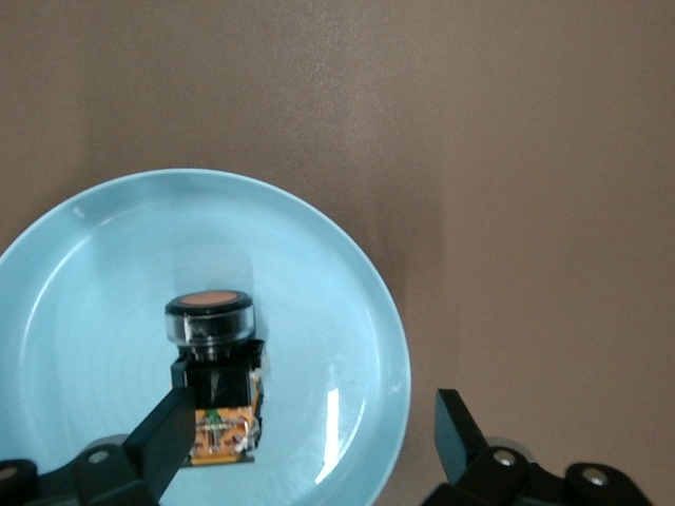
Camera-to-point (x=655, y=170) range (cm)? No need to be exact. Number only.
20
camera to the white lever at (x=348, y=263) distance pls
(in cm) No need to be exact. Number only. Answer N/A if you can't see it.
N/A
